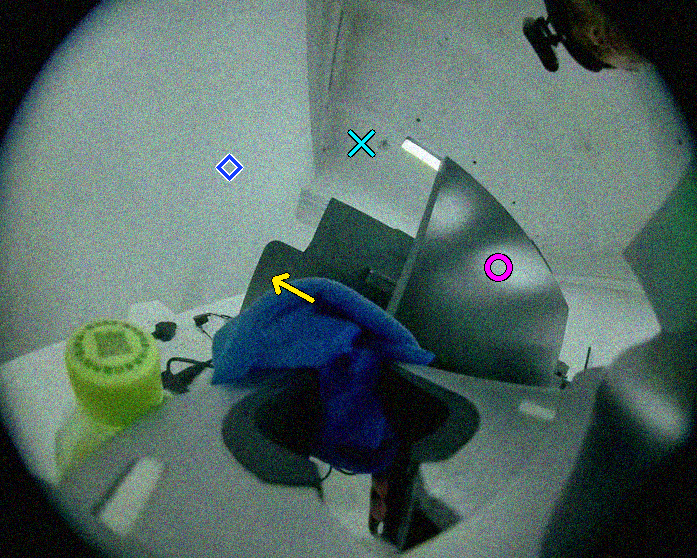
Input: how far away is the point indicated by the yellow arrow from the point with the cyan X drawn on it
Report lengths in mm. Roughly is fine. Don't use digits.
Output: Three thousand three hundred twenty-two millimetres.
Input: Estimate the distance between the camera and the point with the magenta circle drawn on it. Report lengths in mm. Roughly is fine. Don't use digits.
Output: One hundred seventy-one millimetres.
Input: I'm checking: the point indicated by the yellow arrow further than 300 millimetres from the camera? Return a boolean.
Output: False
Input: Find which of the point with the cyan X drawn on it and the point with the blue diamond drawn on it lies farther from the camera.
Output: The point with the cyan X drawn on it.
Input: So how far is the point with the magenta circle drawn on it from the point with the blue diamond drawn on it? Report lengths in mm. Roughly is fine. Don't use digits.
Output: One thousand four hundred forty-three millimetres.
